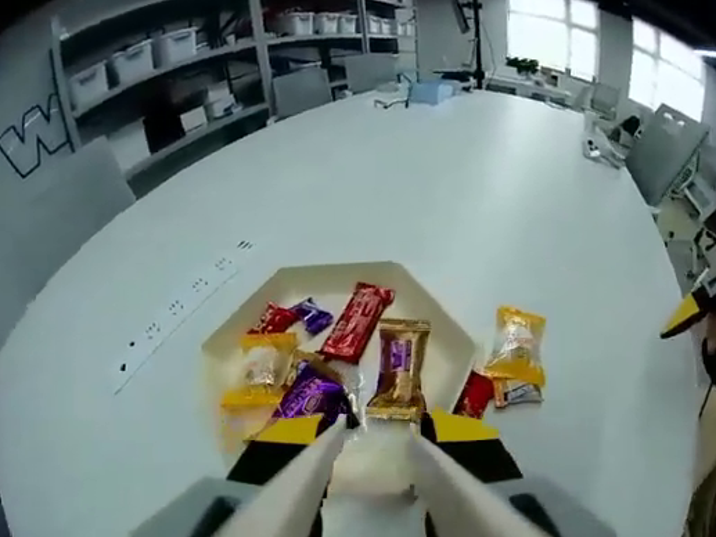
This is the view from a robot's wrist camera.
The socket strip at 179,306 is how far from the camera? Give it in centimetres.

around 29.2 centimetres

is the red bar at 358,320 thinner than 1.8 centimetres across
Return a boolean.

false

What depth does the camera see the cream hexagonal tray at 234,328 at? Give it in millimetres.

around 233 millimetres

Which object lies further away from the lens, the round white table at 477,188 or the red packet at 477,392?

the round white table

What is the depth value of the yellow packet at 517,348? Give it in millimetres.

around 205 millimetres

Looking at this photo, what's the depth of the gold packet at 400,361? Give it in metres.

around 0.201 metres

